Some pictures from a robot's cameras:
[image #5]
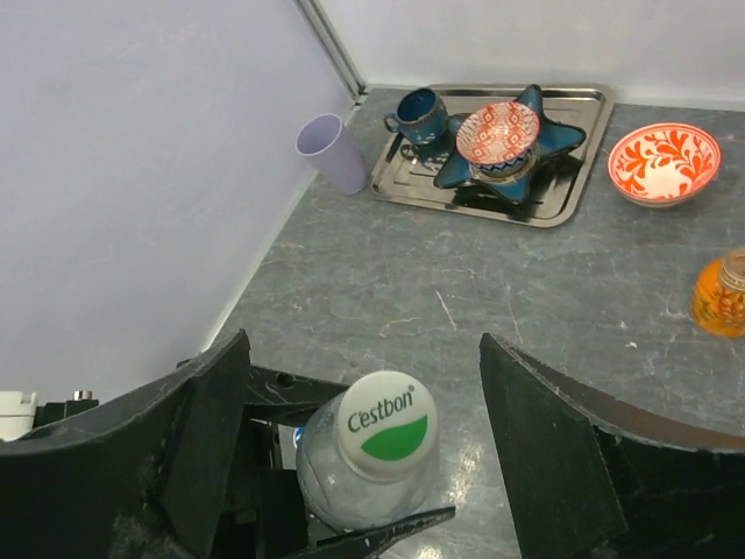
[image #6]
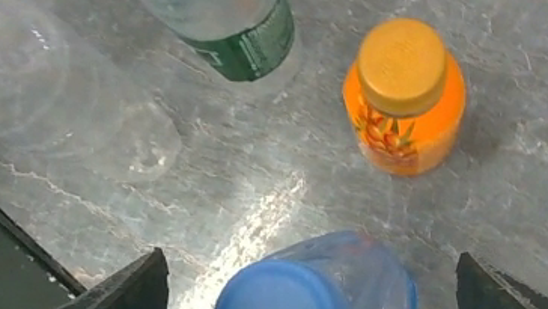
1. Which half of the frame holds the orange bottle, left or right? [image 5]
right
